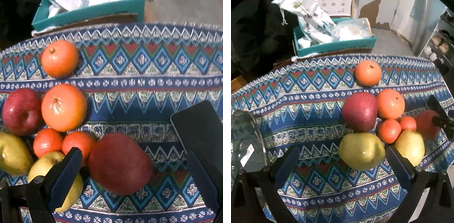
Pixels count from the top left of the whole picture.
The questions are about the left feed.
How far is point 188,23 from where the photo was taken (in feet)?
0.700

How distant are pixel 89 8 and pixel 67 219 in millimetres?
466

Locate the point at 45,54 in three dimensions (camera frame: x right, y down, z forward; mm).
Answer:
(-109, -89, 207)

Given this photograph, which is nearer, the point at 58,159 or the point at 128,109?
the point at 58,159

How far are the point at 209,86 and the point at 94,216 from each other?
262 mm

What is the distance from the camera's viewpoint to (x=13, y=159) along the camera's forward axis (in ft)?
0.527

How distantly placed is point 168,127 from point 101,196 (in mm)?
136

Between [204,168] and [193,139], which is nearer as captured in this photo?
[204,168]

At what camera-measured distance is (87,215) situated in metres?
0.163

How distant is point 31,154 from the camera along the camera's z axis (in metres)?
0.212

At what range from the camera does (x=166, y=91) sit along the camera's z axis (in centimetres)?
21.4

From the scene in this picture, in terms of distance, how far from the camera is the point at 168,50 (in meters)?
0.223

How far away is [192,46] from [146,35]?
0.086 metres

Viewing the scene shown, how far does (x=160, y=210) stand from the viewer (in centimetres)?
15.3

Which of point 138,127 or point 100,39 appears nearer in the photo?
point 138,127

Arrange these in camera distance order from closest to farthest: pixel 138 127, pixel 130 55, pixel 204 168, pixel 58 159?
pixel 204 168 → pixel 58 159 → pixel 138 127 → pixel 130 55

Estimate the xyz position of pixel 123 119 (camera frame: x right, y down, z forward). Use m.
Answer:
(0.017, 0.011, 0.214)

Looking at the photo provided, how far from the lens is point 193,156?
93mm

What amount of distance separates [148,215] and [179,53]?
25.9cm

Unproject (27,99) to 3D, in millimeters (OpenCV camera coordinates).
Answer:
(-120, -17, 183)

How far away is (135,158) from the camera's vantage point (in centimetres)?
12.9

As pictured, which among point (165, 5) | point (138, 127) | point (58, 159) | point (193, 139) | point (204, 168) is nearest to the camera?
point (204, 168)

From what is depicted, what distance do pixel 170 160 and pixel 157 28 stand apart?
218 millimetres
